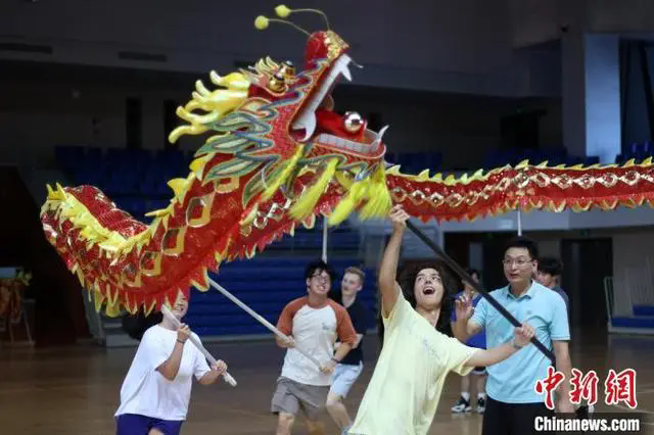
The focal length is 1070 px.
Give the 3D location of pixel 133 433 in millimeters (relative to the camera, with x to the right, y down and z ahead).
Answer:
(-1149, 1282, 6320)

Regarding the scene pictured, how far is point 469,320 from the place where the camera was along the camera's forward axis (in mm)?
6312

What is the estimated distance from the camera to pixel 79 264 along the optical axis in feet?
18.3

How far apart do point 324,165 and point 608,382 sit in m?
3.10

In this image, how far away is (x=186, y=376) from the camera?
6.54 m

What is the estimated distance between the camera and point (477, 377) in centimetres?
1293

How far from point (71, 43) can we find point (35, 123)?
414 centimetres

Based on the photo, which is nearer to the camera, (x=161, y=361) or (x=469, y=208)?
(x=161, y=361)

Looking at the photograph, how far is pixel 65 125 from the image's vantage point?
27.7 meters

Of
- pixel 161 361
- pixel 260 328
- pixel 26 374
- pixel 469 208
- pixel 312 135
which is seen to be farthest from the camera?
pixel 260 328

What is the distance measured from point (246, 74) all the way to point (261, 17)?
232 mm

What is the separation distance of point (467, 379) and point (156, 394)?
7.45 metres

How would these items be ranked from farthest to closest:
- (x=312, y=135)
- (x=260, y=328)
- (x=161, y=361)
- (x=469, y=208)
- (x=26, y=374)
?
(x=260, y=328)
(x=26, y=374)
(x=469, y=208)
(x=161, y=361)
(x=312, y=135)

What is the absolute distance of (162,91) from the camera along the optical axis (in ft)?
94.6

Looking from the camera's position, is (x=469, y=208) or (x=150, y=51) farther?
(x=150, y=51)

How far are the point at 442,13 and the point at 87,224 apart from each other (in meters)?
24.3

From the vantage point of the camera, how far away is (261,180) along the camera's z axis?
14.0 ft

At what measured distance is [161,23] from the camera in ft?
82.0

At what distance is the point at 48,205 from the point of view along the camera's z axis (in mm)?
5898

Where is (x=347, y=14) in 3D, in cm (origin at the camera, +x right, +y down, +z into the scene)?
(54, -519, 2728)

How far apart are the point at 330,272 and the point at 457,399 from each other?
4.94 meters

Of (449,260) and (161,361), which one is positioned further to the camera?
(161,361)

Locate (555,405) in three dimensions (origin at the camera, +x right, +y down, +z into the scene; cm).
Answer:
(139, 115, 649)
